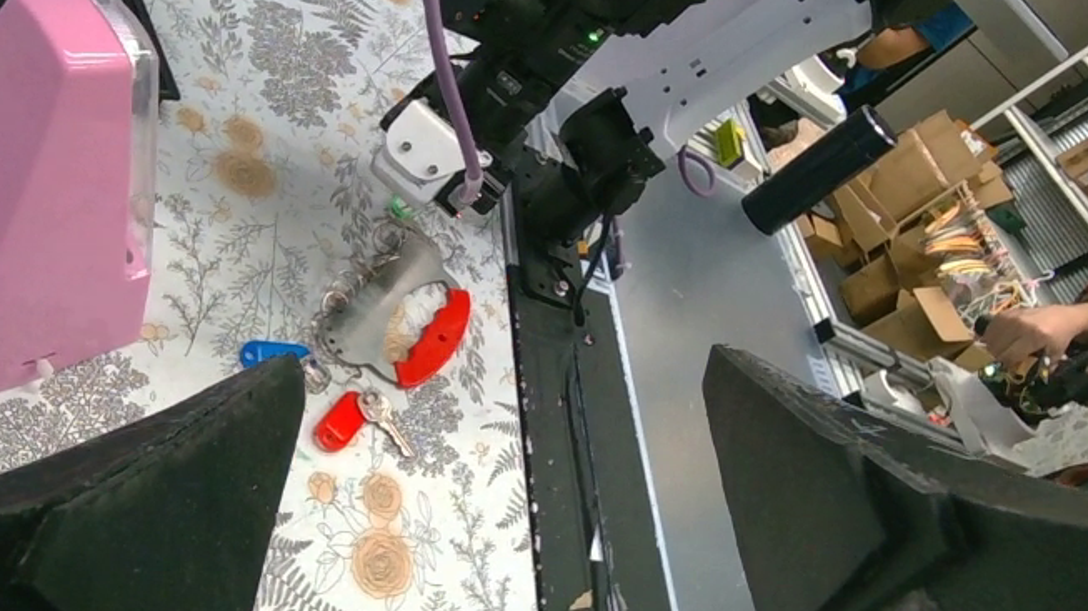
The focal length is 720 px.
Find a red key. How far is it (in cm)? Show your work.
Location: (345, 422)
Opposite edges: (321, 448), (357, 404)
Size in pixels = √((357 − 321)² + (448 − 404)²) = 57 px
Physical size ≈ 3.6 cm
Depth = focal length × physical size / size in pixels = 720 × 3.6 / 57 = 45.5 cm
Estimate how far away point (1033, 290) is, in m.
3.27
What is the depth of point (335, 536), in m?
0.42
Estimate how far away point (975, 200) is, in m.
3.58
